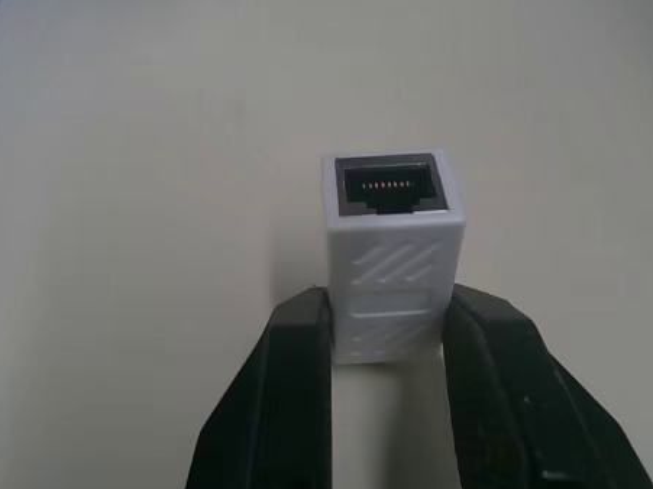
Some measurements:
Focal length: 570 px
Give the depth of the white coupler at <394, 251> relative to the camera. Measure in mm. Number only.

85

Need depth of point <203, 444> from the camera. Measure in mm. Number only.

65

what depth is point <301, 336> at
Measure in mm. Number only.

77

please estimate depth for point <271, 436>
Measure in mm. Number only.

64

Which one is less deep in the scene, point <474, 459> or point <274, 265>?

point <474, 459>

